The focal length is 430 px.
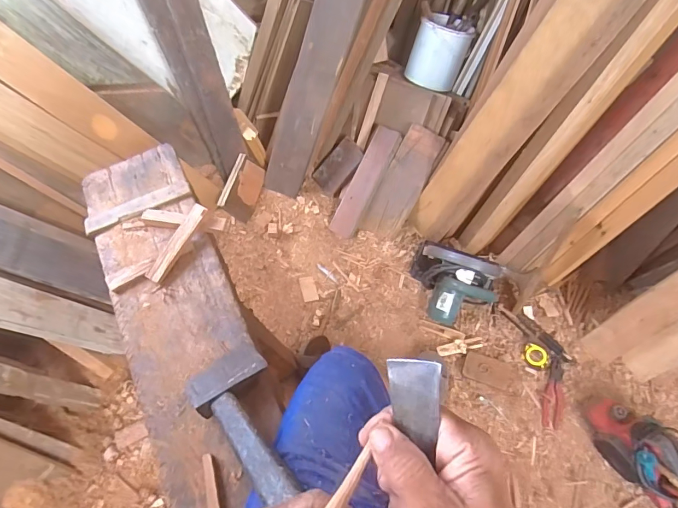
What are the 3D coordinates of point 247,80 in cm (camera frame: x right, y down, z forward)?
(-33.1, -62.9, 154.6)

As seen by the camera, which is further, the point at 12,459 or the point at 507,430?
the point at 507,430

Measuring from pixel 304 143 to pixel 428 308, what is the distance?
2.081ft

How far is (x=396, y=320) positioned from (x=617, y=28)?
0.881 meters

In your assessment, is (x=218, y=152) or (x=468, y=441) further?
(x=218, y=152)

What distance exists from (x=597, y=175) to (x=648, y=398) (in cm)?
63.9

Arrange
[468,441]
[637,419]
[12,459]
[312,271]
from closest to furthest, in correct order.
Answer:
1. [468,441]
2. [12,459]
3. [637,419]
4. [312,271]

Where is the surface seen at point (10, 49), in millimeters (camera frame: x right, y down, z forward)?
(-770, -480, 1004)

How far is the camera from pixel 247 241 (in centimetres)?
139.4

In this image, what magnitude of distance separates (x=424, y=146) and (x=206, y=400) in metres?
1.012

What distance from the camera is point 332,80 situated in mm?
1211

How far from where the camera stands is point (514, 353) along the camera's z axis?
1.247 meters

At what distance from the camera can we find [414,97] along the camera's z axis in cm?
135.8

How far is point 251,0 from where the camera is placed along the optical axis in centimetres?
152.2

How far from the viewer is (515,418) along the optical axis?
1.151 m

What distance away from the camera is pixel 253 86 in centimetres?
153.0

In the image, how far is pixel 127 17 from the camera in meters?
1.282

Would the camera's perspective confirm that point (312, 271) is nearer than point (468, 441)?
No

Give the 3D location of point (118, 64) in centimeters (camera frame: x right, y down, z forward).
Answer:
(-61.9, -53.2, 120.1)

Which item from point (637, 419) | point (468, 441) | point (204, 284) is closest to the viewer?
point (468, 441)

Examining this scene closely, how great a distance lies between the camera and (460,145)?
1.185 meters

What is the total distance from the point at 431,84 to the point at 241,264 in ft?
2.740

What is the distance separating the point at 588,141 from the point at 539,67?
0.337 meters
